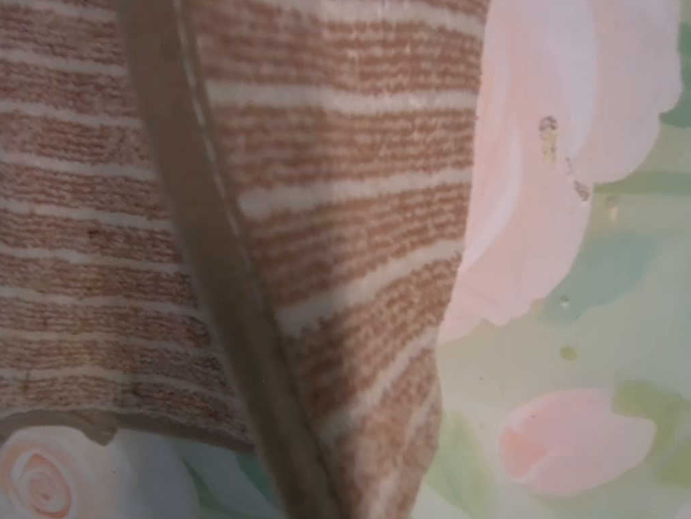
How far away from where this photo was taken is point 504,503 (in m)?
0.136

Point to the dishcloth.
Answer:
[344, 164]

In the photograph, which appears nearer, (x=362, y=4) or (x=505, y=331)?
(x=362, y=4)

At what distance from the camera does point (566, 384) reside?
0.415 ft

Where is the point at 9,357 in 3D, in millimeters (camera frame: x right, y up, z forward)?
(-114, -32, 158)

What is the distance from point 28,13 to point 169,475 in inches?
5.44

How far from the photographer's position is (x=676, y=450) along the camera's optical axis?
0.406 ft

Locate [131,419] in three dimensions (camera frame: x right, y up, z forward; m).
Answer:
(-0.073, -0.052, 0.155)

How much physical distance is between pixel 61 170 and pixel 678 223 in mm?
173

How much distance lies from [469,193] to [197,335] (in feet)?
0.300

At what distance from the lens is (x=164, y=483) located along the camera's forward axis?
159mm

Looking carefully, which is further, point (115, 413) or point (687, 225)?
point (115, 413)

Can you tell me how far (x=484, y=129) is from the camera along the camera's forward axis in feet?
0.392

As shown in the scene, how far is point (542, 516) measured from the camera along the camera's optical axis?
0.442 ft

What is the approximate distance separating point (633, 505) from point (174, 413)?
0.149m

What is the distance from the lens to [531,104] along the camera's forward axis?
116 mm

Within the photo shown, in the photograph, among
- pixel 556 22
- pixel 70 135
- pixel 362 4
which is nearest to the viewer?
pixel 362 4

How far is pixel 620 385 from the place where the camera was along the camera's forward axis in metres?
0.124
